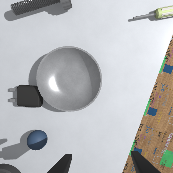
* **forward reach from the gripper tips to the ball at (x=37, y=140):** 0.140 m
* **the plug at (x=27, y=96) depth (from camera):** 0.303 m
* **shift to point the gripper at the bolt at (x=37, y=4):** 0.116 m left, 0.200 m up
